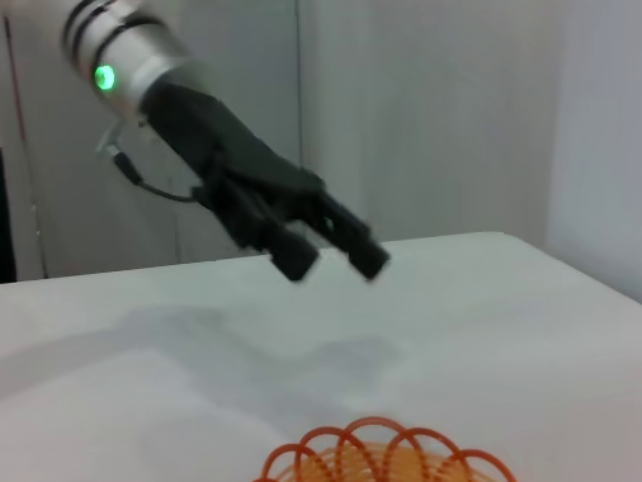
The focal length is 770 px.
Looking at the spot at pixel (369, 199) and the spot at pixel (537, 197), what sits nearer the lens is the spot at pixel (537, 197).
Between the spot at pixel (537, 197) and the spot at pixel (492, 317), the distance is 0.33 m.
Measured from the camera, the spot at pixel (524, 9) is 0.98 m away.
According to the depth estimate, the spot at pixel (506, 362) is 0.59 m from the camera.
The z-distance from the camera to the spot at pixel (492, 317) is 0.67 m.
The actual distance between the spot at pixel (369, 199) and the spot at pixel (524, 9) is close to 0.65 m.
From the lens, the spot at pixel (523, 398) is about 0.54 m away.
